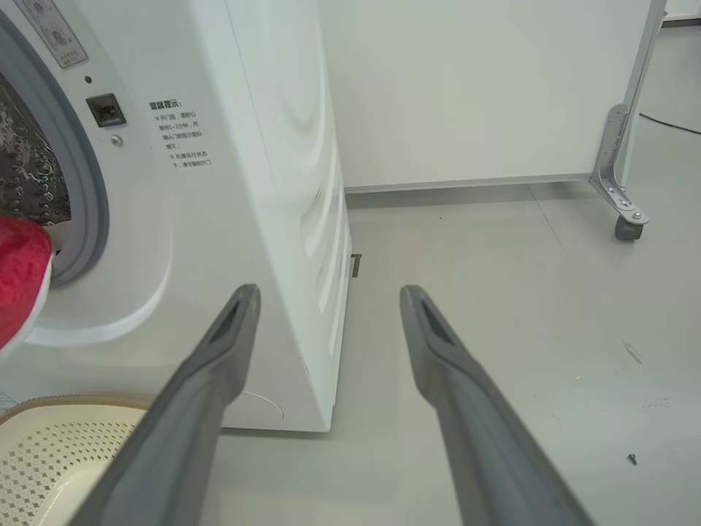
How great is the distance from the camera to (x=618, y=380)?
59.1cm

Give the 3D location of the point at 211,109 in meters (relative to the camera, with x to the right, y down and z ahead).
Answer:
(-0.094, -0.103, 0.237)

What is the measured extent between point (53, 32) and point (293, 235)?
0.809ft

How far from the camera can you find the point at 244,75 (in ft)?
0.89

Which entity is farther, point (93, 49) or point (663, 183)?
point (663, 183)

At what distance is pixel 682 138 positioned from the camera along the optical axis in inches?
48.81

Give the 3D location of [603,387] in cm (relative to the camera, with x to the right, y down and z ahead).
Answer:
(39.8, 19.7, 58.3)

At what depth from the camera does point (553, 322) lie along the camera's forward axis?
69.6 cm

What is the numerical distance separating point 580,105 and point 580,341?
53.2 cm

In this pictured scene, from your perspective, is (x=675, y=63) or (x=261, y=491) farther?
(x=675, y=63)

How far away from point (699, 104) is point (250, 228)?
1.89m

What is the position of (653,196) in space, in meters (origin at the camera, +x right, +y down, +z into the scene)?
(0.779, -0.170, 0.993)

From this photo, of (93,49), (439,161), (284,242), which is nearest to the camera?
(93,49)

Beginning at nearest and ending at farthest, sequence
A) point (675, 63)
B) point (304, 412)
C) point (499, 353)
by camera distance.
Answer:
point (304, 412), point (499, 353), point (675, 63)

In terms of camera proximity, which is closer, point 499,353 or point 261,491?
point 261,491

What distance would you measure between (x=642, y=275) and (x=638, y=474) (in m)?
0.44

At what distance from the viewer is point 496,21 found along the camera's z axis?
0.76m

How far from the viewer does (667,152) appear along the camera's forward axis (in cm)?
117.4

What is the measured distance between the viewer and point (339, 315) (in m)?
0.66

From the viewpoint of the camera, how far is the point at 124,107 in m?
0.25

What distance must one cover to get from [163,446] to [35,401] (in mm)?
582

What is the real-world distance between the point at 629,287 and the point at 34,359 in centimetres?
103.8

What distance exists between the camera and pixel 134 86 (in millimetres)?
228
